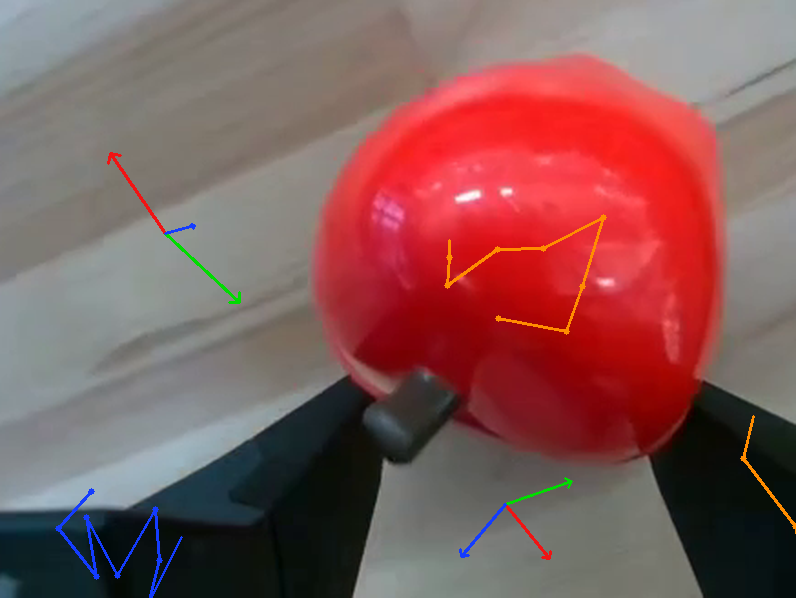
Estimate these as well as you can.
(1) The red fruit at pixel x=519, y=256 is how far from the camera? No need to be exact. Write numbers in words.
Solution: seventy millimetres
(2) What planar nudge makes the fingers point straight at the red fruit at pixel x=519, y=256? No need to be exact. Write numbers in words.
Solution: left by four millimetres, up by thirty-five millimetres
